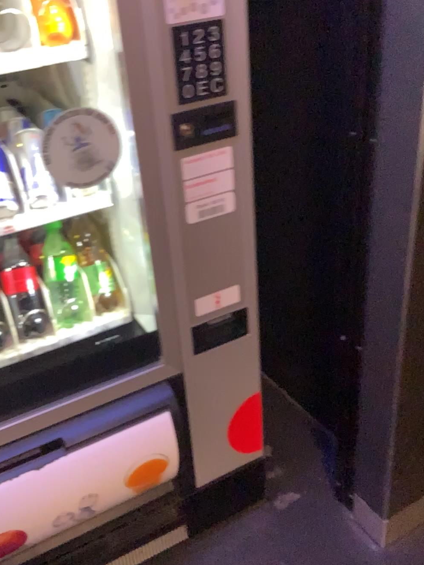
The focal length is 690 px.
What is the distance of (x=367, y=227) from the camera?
48.9 inches

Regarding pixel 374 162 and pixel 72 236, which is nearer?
pixel 374 162

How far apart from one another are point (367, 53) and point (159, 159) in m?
0.38

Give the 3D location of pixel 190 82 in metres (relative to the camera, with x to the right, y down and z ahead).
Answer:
(-0.03, -0.32, 1.12)

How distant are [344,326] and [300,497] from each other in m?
0.44

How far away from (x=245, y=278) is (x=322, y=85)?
0.45 meters

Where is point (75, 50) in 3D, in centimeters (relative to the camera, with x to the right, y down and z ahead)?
(-23, -38, 116)

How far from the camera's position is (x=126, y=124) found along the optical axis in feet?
3.70

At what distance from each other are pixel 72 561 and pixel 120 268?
2.06 ft

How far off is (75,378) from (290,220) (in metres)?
0.74

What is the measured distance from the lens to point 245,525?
1641 millimetres

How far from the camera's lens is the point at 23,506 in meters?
1.22

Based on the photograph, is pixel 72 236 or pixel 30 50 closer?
pixel 30 50

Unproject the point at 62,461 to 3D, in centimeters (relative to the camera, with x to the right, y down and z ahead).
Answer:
(-27, 32, 123)

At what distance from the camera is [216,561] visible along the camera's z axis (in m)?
1.57

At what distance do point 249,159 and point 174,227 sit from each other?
0.19 m

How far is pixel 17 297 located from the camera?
1.39 meters

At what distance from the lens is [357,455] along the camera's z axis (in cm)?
159

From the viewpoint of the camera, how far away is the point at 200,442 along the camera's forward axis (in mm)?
1471

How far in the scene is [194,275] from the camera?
129cm
